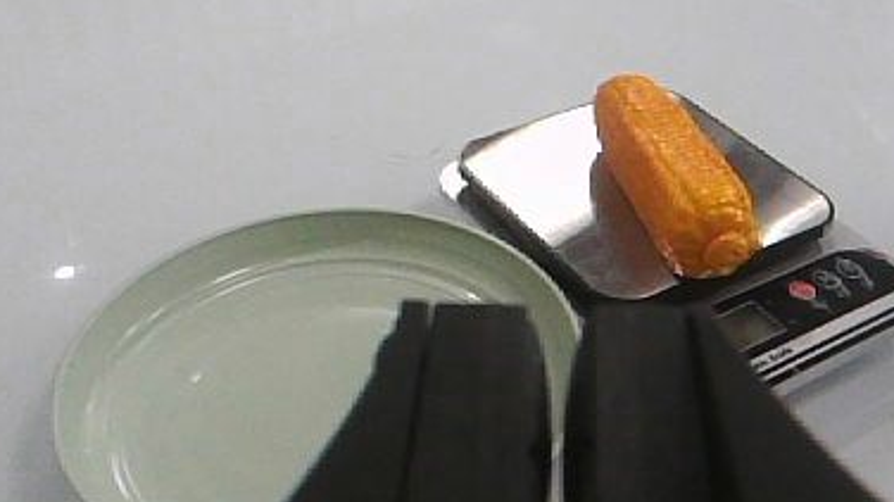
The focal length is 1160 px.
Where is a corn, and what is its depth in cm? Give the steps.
Location: (693, 203)
Edge pixels: (631, 199), (716, 148)
Size in pixels = sqrt((716 - 631)**2 + (199 - 148)**2) = 99 px
True size ~ 4.3 cm
Depth = focal length * true size / size in pixels = 1160 * 4.3 / 99 = 50.4 cm
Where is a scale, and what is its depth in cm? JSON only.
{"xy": [814, 291], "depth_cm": 50.7}
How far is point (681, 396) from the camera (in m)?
0.098
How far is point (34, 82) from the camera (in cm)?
68.2
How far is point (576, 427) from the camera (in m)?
0.097
